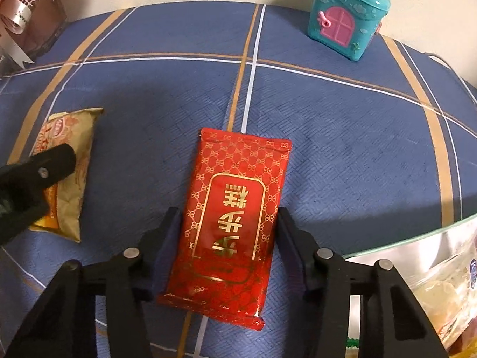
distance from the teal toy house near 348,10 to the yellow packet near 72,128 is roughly 25.6cm
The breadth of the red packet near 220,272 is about 5.1cm.
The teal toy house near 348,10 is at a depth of 14.7cm.
